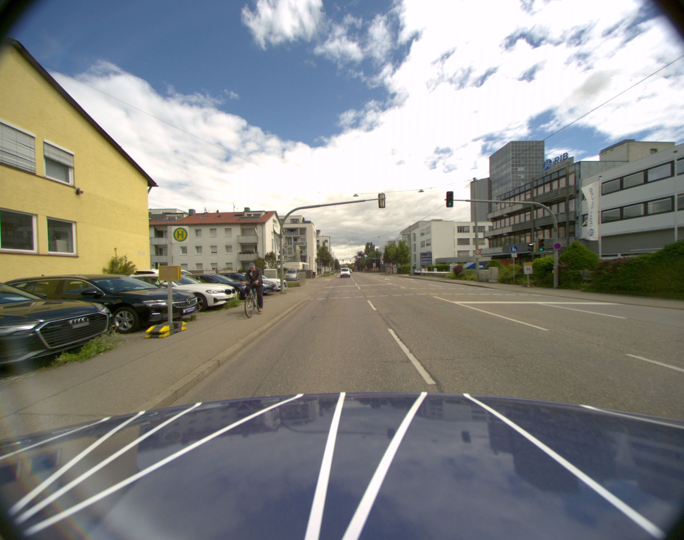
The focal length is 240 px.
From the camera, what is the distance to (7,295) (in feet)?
15.2

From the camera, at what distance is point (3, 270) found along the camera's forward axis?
9085 mm

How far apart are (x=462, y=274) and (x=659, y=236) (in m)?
20.9

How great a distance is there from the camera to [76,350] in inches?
165

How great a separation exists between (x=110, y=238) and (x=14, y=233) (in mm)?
3381

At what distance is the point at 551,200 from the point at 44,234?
2030 inches

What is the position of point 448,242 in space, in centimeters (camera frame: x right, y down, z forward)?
(3081, -889, 7035)

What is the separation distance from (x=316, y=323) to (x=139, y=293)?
5078 mm

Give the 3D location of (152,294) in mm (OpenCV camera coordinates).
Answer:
(-5567, 631, 7022)

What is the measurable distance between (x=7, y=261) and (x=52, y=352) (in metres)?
10.2

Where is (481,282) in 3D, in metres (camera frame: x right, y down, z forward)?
(13.34, 0.92, 23.19)

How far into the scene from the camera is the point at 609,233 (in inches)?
1175

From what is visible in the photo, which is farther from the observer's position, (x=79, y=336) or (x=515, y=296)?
(x=515, y=296)

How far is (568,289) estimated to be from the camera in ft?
47.6

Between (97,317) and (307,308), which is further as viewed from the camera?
(307,308)

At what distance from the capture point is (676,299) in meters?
9.97

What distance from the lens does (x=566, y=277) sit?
14.7 meters

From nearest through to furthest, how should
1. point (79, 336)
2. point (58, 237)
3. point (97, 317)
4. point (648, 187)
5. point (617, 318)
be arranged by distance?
point (79, 336), point (97, 317), point (617, 318), point (58, 237), point (648, 187)

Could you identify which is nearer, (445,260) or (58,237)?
(58,237)

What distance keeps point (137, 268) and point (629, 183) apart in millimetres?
53797

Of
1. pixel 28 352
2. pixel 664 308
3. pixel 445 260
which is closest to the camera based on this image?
pixel 28 352

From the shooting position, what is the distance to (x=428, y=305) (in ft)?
34.0

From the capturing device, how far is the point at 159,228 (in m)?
37.8
